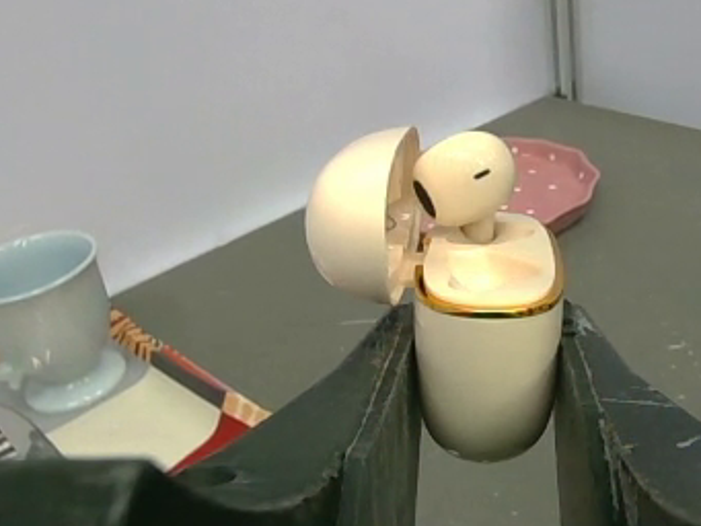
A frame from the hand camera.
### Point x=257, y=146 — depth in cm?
I'd estimate 76.6 centimeters.

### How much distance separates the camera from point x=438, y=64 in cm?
About 86.4 centimeters from the camera.

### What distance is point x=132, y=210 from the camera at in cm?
Estimated at 71.6 centimeters.

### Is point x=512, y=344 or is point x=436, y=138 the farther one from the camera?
Point x=436, y=138 is the farther one.

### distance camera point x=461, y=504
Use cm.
42.7 centimeters.

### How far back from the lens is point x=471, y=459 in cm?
Close to 12.4 centimeters.

